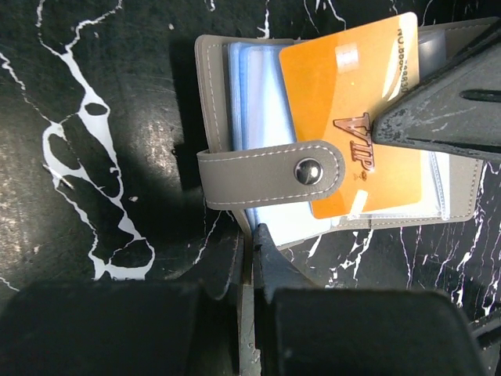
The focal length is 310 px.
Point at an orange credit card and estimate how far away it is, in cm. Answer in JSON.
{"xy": [343, 76], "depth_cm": 12.8}
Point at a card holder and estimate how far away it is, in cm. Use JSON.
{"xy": [240, 180], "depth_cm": 11.0}
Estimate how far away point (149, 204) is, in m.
0.131
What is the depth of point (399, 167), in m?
0.144
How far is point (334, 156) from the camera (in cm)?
10.5
